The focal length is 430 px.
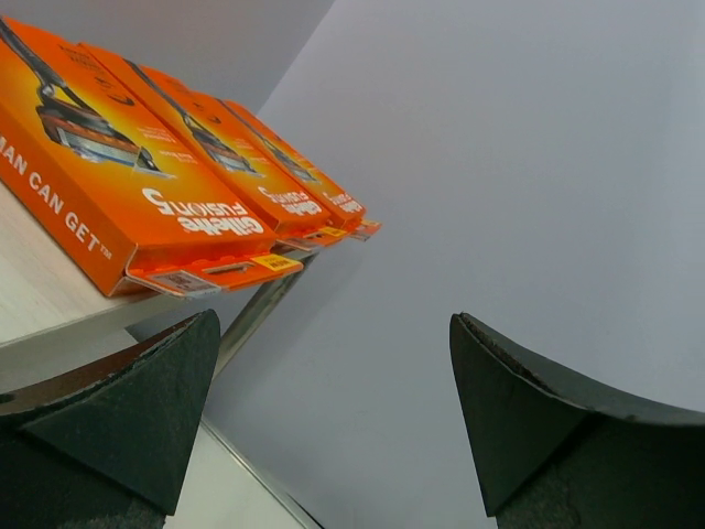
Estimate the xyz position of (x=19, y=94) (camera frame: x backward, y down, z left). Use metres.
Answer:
(-0.171, -0.070, 0.133)

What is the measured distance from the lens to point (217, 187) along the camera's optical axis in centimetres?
23.2

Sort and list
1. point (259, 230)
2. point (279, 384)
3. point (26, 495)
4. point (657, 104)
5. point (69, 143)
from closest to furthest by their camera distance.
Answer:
point (26, 495) < point (69, 143) < point (259, 230) < point (657, 104) < point (279, 384)

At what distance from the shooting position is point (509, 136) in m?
0.494

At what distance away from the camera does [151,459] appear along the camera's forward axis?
3.88 inches

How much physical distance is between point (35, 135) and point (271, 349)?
492mm

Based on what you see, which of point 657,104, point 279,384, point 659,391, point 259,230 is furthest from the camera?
point 279,384

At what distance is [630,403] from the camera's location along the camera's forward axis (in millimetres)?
73

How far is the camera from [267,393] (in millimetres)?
634

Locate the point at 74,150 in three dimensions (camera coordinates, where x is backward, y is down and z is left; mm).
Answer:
(-166, -46, 107)

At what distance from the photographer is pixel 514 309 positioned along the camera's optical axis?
0.523m

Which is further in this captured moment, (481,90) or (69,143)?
(481,90)

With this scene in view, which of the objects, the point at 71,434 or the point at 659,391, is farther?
the point at 659,391

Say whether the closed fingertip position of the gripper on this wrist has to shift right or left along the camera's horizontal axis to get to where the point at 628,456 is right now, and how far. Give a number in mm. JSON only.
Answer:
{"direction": "right", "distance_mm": 41}

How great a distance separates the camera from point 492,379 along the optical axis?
4.21 inches

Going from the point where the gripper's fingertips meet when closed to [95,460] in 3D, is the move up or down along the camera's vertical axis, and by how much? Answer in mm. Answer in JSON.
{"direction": "down", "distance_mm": 17}

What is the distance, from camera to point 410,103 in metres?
0.516

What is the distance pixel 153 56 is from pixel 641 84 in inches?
19.17

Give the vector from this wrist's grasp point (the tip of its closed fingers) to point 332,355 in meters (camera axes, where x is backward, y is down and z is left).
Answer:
(-0.448, 0.101, 0.020)

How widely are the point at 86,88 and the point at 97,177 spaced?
8.9 centimetres

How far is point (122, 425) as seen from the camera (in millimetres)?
86

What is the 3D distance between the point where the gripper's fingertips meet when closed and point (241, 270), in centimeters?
6.2

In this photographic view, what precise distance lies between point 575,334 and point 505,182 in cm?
19.8

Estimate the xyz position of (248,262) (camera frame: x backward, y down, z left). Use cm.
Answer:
(-20.4, -0.3, 4.8)

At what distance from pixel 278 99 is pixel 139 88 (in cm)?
30.5

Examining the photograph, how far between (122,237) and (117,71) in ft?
0.604
